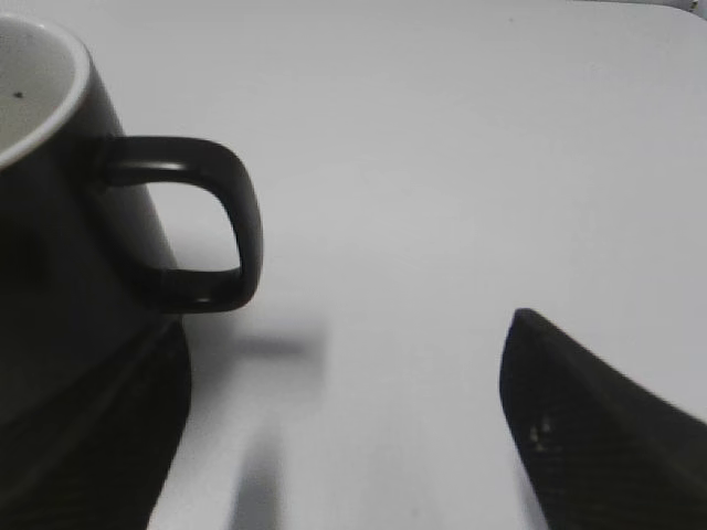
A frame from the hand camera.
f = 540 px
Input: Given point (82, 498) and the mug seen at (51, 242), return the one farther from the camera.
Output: mug seen at (51, 242)
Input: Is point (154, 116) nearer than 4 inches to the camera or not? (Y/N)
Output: N.
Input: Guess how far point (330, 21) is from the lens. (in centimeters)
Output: 32.8
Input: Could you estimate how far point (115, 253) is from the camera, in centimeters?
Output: 13.1
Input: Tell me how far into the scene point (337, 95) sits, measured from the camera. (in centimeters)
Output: 27.3
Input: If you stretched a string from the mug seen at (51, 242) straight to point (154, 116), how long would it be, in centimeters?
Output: 15.4
